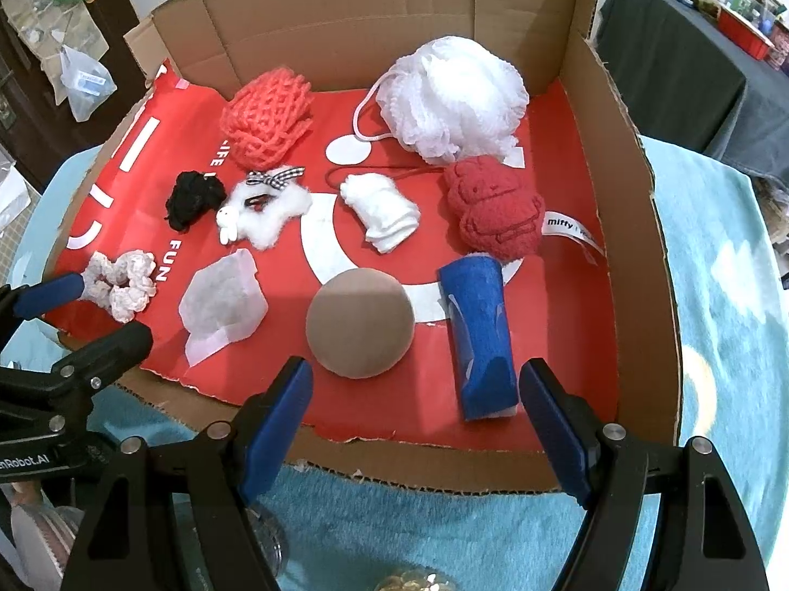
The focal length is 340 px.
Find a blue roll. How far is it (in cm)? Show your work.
Position in the image: (472, 287)
Edges: (454, 340), (508, 331)
Size in the image = √((508 - 454)² + (340 - 331)²) = 55 px
Physical size ≈ 2.5 cm
Distance from the camera = focal length × physical size / size in the image = 340 × 2.5 / 55 = 15.5 cm
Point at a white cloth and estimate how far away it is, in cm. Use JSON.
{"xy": [390, 218], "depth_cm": 16.2}
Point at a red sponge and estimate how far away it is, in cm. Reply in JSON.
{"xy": [499, 211], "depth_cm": 15.0}
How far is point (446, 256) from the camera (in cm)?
17.7
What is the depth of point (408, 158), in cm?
21.0
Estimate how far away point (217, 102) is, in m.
0.252
